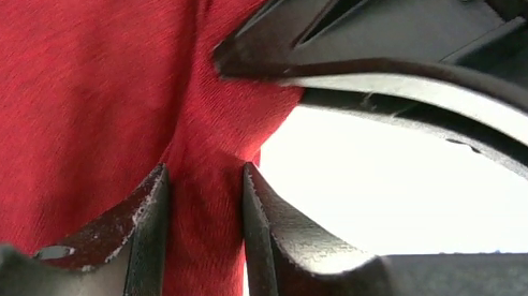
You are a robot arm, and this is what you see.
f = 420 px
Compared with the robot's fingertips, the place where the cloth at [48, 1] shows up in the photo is higher.
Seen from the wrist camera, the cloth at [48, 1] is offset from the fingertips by 0.051 m to the left.
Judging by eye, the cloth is 0.140 m from the camera.
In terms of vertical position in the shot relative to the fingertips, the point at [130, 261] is further down.
